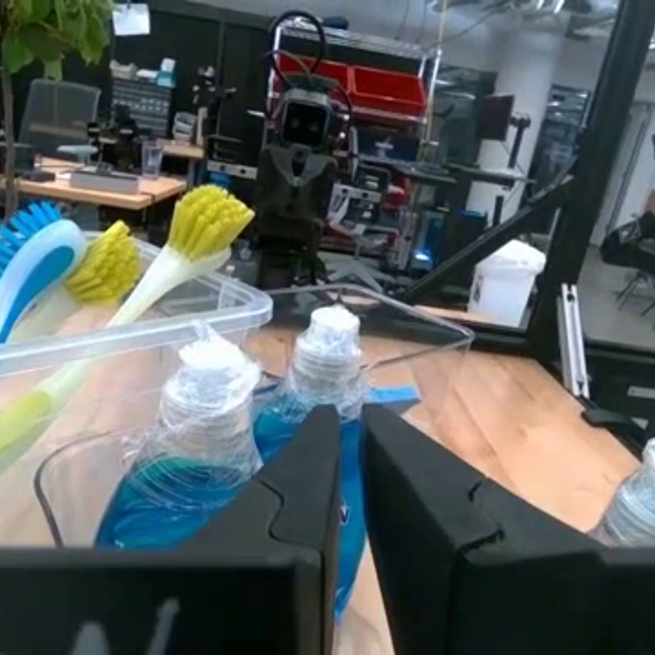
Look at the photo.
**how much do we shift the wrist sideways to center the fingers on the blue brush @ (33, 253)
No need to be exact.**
Just about 17 cm left.

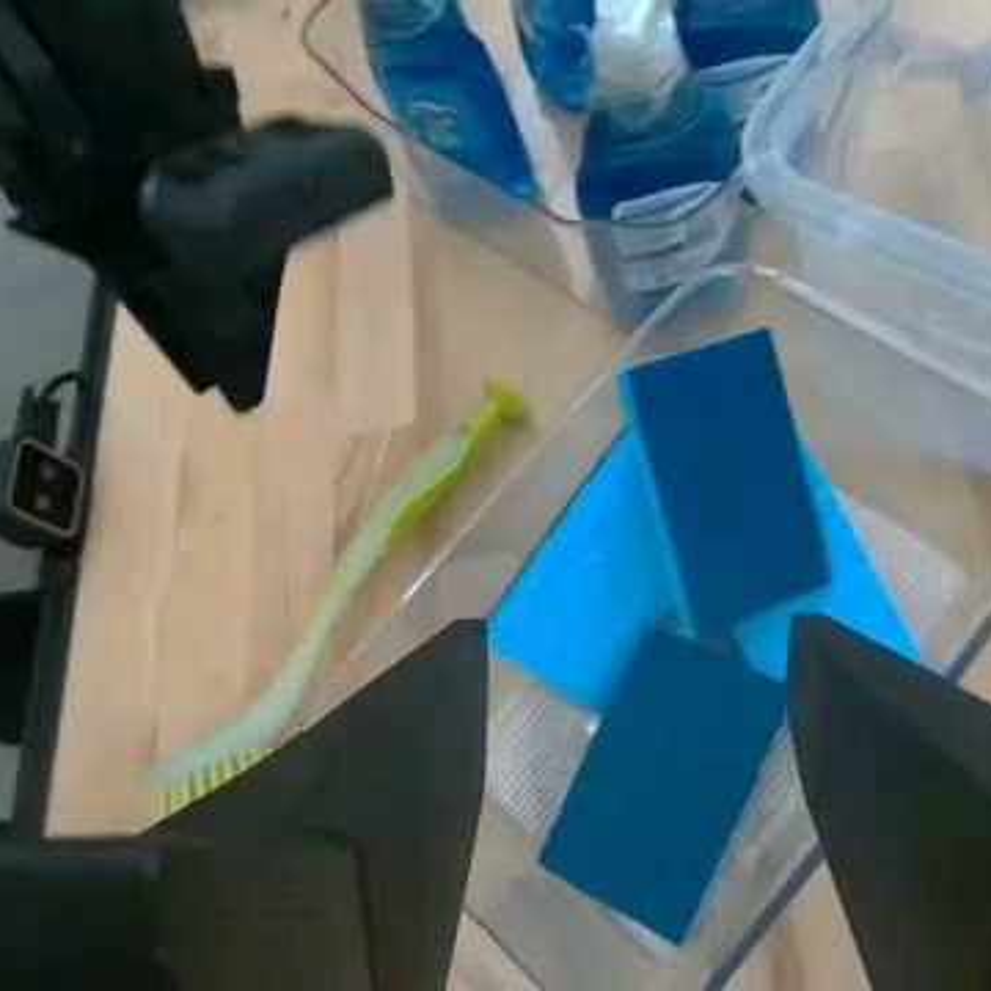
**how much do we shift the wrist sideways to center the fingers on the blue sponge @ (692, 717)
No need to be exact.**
Just about 4 cm right.

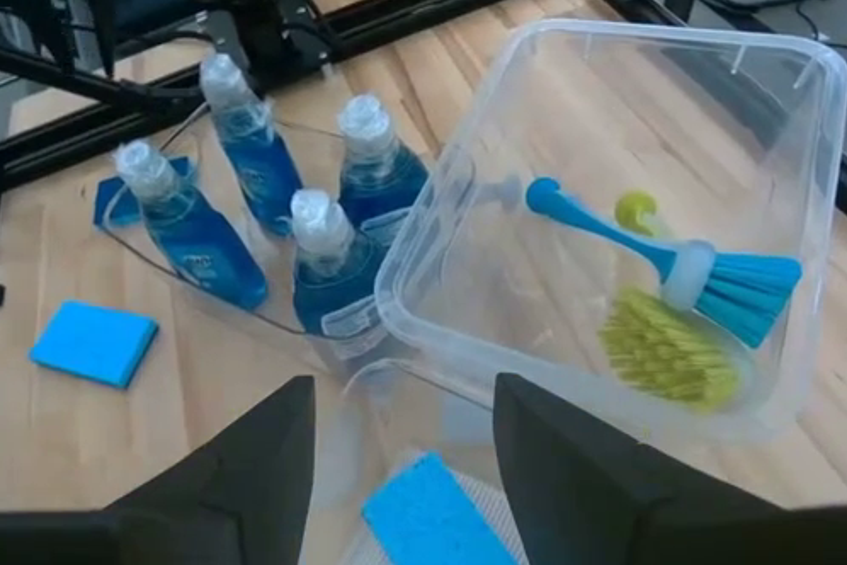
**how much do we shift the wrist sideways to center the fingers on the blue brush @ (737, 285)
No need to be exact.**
Just about 15 cm right.

